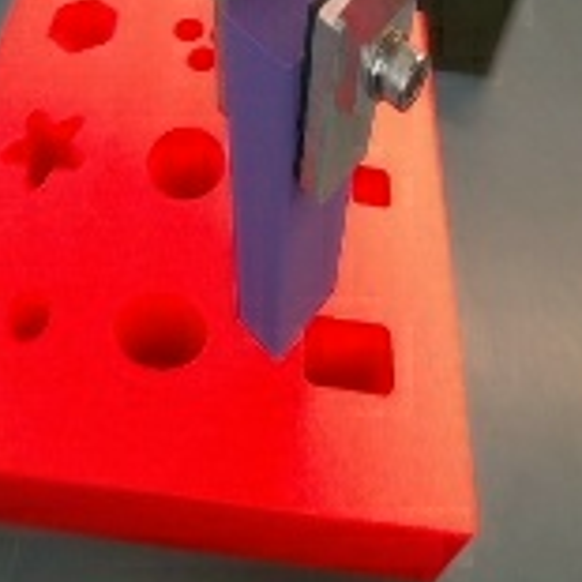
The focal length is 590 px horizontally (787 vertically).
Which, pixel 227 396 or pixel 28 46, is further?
pixel 28 46

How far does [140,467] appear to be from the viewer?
0.684 ft

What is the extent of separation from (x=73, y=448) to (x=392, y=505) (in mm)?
115

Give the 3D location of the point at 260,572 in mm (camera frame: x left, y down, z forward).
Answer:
(13, 87, 247)

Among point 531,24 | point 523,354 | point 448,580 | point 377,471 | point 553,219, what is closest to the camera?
point 377,471

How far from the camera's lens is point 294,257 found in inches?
6.56

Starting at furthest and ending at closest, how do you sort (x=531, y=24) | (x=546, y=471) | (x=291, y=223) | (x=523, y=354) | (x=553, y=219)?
(x=531, y=24)
(x=553, y=219)
(x=523, y=354)
(x=546, y=471)
(x=291, y=223)

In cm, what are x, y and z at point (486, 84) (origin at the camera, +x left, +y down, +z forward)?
(-13.0, -10.4, 39.6)

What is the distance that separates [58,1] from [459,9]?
0.241 metres

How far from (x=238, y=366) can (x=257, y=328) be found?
3.4cm

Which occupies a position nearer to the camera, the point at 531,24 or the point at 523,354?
the point at 523,354

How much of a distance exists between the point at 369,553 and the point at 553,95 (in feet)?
0.918

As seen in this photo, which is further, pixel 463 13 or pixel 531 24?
pixel 531 24

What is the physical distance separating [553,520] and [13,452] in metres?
0.228

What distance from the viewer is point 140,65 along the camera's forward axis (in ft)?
0.965

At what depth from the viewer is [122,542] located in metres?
0.244

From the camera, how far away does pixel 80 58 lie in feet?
0.955

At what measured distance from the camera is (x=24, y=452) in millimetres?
205

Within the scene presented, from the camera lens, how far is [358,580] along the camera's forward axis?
251 mm

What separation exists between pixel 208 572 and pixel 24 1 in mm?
241

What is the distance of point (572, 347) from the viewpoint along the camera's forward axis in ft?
1.029

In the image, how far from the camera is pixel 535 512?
0.273m

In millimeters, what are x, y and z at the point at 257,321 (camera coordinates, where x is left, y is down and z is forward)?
(11, 7, 197)
